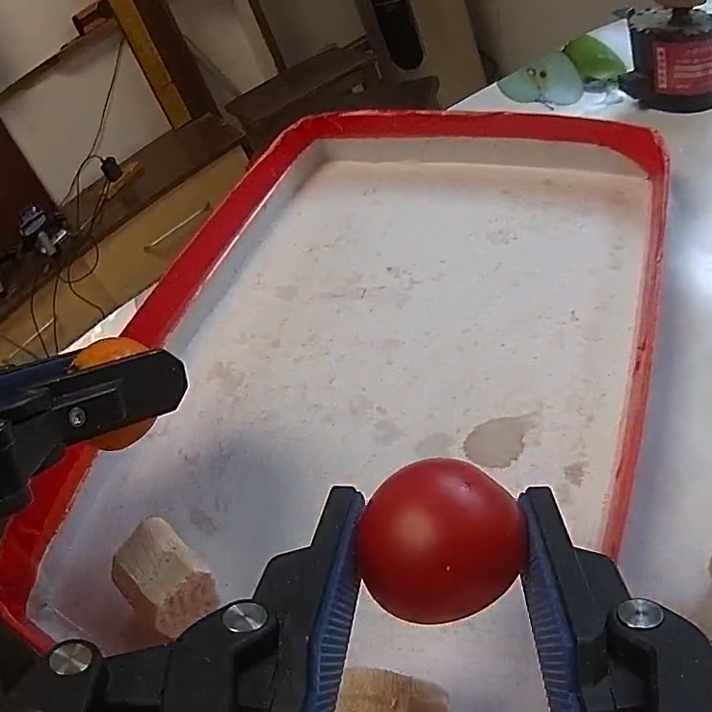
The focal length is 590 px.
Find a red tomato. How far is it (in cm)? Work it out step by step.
Location: (439, 533)
Edges: (379, 602), (497, 483)
Apparent size = √((497 − 379)² + (602 − 483)²) = 168 px
True size ≈ 3.2 cm
Distance from the camera = focal length × true size / apparent size = 590 × 3.2 / 168 = 11.2 cm
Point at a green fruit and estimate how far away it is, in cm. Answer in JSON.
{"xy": [590, 55], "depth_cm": 36.3}
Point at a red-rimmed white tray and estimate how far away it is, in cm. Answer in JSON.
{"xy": [402, 290], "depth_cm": 25.9}
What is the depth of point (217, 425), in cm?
22.9
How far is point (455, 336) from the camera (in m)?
0.235
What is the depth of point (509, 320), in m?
0.236
